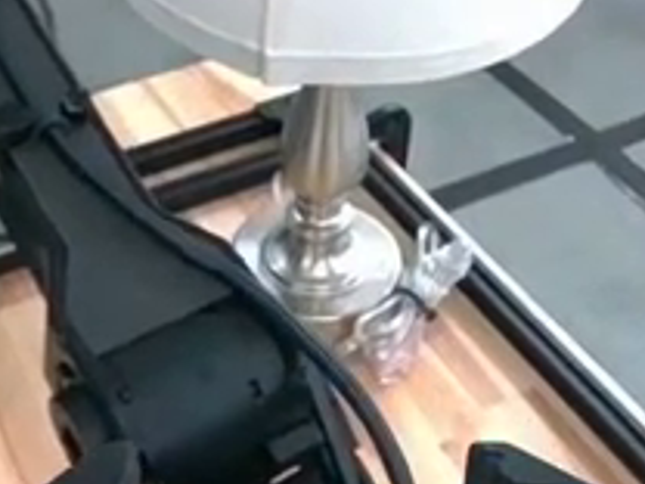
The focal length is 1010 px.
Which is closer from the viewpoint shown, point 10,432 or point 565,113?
point 10,432

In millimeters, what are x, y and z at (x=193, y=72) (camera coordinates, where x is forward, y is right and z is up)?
(960, -124, 159)

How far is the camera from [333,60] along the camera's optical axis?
1.565 ft

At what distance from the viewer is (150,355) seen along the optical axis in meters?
0.29

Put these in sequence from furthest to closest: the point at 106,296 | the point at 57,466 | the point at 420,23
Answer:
the point at 57,466 → the point at 420,23 → the point at 106,296

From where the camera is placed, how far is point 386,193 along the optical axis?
0.83 m

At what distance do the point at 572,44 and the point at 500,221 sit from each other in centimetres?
74.2

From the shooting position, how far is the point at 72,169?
32.3 cm

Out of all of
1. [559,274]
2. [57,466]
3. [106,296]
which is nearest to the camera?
[106,296]

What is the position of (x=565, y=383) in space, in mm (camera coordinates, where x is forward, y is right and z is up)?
(701, 165, -97)

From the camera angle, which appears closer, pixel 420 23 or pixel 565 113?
pixel 420 23

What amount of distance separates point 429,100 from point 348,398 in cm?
219.2

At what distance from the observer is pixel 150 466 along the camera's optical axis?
0.920 ft

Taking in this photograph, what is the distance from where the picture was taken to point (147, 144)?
862mm

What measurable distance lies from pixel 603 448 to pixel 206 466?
17.68 inches

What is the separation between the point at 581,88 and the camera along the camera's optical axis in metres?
2.51

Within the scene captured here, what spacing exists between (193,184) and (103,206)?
516 millimetres

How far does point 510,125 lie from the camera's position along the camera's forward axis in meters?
2.39

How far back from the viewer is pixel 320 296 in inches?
27.99

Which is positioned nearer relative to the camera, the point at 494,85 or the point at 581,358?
the point at 581,358

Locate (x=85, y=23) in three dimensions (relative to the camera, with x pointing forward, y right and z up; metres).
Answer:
(2.570, -0.610, 0.555)

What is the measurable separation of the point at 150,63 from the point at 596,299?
3.811ft

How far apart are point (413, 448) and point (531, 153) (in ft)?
5.65
